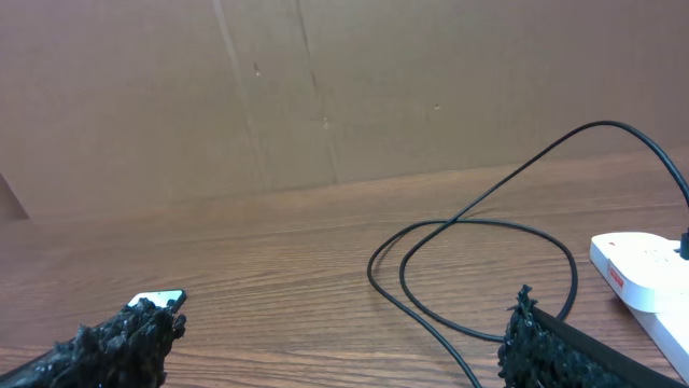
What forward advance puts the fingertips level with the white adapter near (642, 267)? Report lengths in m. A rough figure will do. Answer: 0.15 metres
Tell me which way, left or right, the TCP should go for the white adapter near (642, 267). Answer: Right
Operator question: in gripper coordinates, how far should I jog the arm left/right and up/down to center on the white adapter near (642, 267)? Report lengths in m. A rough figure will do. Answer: 0.23 metres to the right, 0.09 metres down
